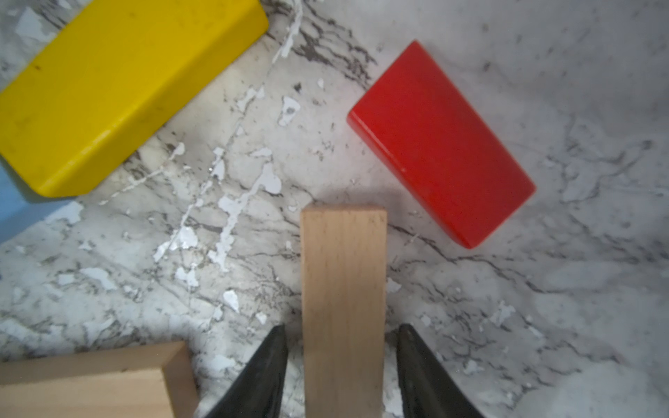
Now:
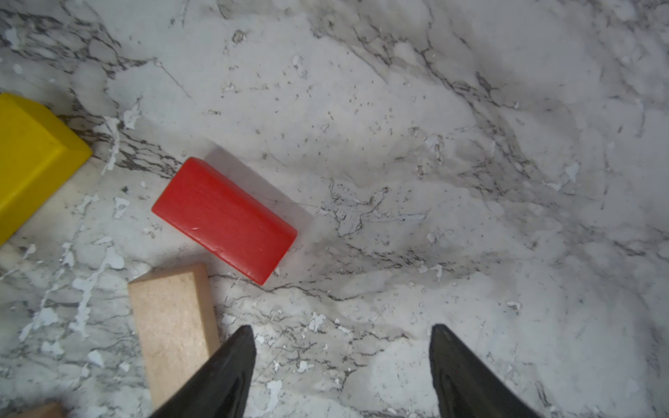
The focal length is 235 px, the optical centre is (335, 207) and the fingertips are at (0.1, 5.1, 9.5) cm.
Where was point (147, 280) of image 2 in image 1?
[326, 212]
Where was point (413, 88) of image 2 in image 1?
out of view
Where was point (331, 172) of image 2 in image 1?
[573, 106]
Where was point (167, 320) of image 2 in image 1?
[342, 272]
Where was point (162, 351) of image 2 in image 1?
[328, 311]
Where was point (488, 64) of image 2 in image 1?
out of view
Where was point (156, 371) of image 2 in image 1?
[317, 334]
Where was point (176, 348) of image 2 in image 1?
[346, 311]
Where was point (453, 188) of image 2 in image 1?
out of view
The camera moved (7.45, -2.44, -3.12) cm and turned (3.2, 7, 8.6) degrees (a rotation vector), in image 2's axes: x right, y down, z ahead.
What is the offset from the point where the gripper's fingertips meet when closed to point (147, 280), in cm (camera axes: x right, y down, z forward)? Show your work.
In image 1: (326, 212)
Lens distortion: small
Corrected for the turn = (326, 212) rotated by (-3.2, -7, -8.6) degrees = (299, 229)
Disparity in x = 299 - 147 = 152 px
Pixels from centre = 299 - 335 = -36 px
Depth = (focal length * move right - pixels from centre * move ahead) / disparity = (235 * 7.45 - (-36) * (-3.12)) / 152 = (1750.75 - 112.32) / 152 = 1638.43 / 152 = 10.8 cm
Right of the camera ≈ -8.7 cm
Down from the camera ≈ 3.2 cm
From the fingertips = (right, down, depth) - fingertips = (-8.7, 3.2, 10.8) - (0.1, 5.1, 9.5) = (-8.8, -1.9, 1.3) cm
Would the fingertips close on that exact spot? no
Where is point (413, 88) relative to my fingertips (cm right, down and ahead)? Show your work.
In image 1: out of view, so can't triangulate
Estimated depth ≈ 13.5 cm
Right of the camera ≈ 4.4 cm
Down from the camera ≈ -6.4 cm
From the fingertips = (right, down, depth) - fingertips = (4.4, -6.4, 13.5) - (0.1, 5.1, 9.5) = (4.3, -11.5, 4.0) cm
Would the fingertips close on that exact spot? no
